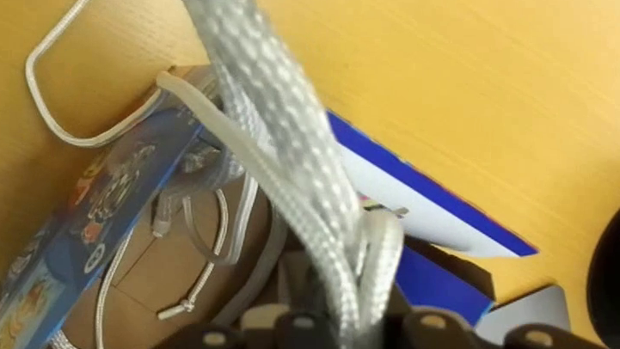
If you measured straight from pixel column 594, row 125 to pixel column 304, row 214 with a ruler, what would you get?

Somewhere around 20.2 inches.

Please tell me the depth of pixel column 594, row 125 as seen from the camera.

Roughly 23.2 inches.

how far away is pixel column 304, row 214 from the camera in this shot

Depth: 5.5 inches.

